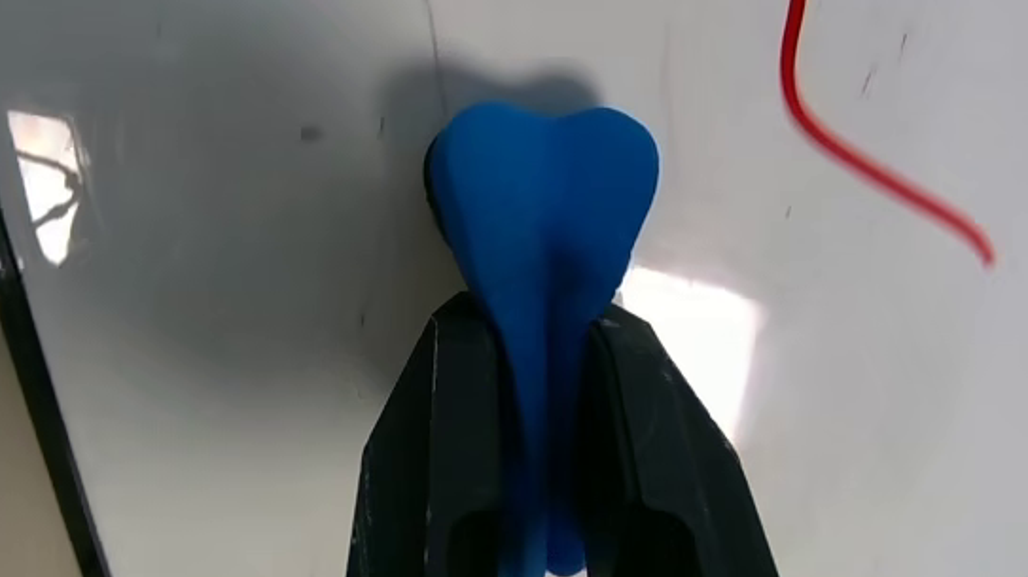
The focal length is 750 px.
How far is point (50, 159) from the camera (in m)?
0.112
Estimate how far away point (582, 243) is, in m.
0.107
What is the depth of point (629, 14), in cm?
11.8
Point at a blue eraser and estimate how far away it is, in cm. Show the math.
Position in the image: (542, 222)
Opposite edges: (544, 114), (544, 576)
Size in pixels = 576 − 114 = 462 px
Physical size ≈ 6.8 cm
Depth = focal length × physical size / size in pixels = 750 × 6.8 / 462 = 11.0 cm
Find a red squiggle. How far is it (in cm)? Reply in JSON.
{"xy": [845, 152], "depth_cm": 12.9}
